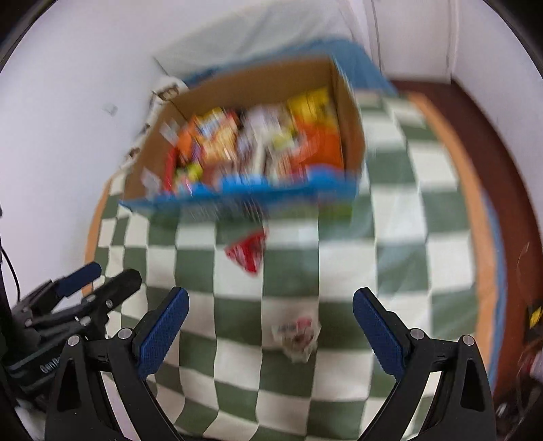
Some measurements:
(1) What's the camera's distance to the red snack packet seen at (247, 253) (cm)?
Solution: Depth: 29.9 cm.
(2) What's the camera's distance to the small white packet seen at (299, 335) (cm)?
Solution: Depth: 25.4 cm.
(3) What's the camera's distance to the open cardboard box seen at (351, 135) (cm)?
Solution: Depth: 21.4 cm.
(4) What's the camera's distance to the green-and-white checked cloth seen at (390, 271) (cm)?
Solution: Depth: 23.5 cm.
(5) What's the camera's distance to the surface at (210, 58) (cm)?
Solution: Depth: 118.5 cm.
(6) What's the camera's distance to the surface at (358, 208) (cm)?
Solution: Depth: 26.8 cm.
